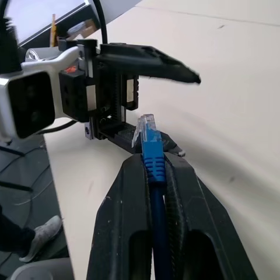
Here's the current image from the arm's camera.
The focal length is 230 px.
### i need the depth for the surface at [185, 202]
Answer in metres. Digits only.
0.065

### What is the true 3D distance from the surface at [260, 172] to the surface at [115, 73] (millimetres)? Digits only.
144

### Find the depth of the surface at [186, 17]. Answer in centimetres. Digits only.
46.0

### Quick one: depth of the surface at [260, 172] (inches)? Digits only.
7.7

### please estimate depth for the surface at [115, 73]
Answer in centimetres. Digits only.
17.1

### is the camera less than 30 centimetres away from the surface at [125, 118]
yes

